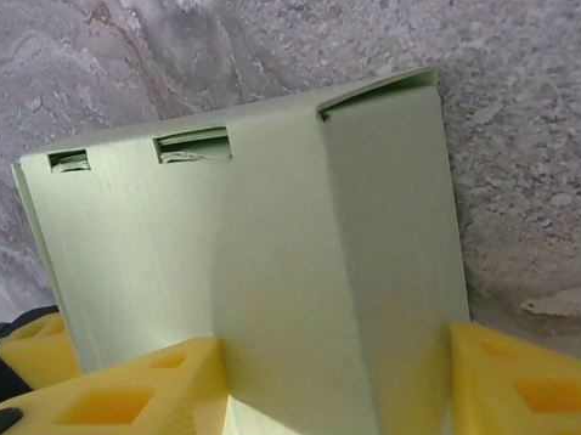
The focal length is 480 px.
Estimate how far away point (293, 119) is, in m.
0.07
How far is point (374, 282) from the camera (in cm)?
7.2
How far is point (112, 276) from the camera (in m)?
0.11
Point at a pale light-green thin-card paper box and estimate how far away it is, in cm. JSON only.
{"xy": [283, 227], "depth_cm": 7.2}
